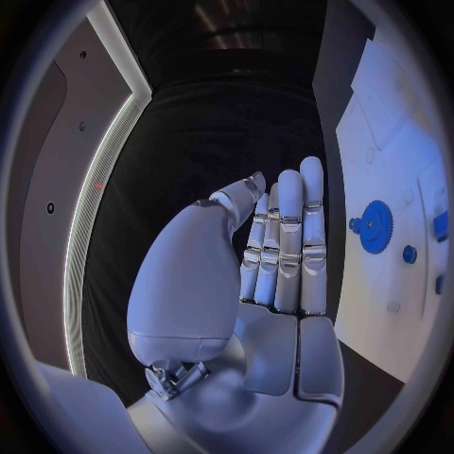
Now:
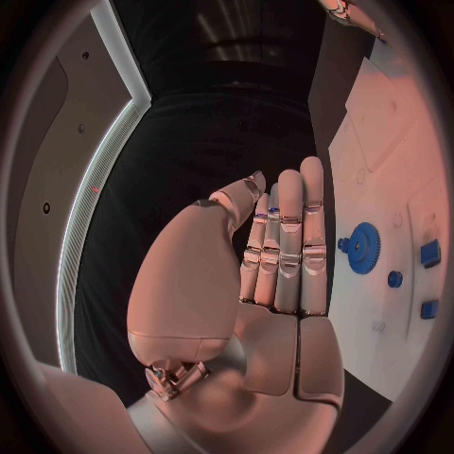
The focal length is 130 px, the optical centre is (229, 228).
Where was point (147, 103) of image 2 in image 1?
[147, 97]
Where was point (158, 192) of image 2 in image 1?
[162, 184]
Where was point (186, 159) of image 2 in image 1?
[190, 149]
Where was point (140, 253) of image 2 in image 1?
[146, 245]
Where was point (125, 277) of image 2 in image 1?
[131, 271]
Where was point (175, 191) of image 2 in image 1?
[179, 182]
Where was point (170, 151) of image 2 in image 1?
[173, 143]
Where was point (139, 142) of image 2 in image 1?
[141, 136]
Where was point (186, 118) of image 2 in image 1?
[188, 109]
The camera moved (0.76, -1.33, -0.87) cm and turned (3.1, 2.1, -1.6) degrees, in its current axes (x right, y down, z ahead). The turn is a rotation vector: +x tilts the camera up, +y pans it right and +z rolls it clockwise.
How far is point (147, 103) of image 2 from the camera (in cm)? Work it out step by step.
In image 1: (147, 97)
Lens distortion: too large to triangulate
Depth by eye ≈ 104.0 cm
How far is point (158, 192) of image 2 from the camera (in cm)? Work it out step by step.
In image 1: (162, 184)
Lens distortion: too large to triangulate
Depth by eye ≈ 75.6 cm
